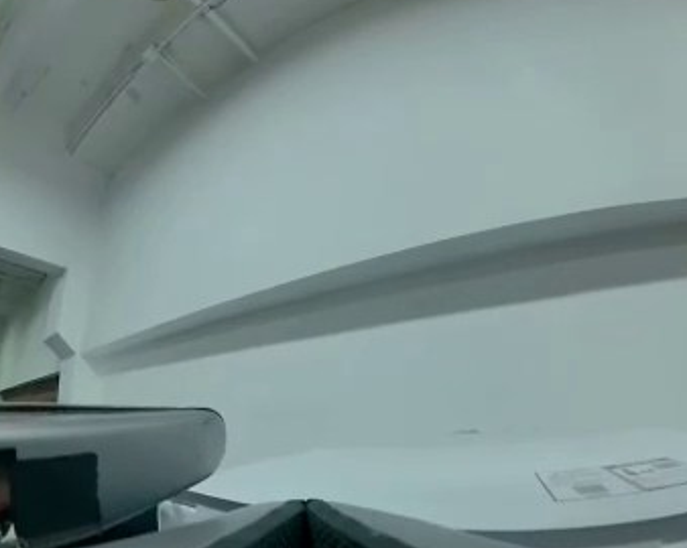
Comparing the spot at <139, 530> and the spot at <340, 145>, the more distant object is the spot at <340, 145>.
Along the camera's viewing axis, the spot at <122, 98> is 1.74 meters out.
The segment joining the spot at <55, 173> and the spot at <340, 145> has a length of 2.22 meters.
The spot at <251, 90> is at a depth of 1.57 meters.
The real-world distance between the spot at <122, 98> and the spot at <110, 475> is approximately 2.53 meters.
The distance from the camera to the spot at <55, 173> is 1.78 meters.
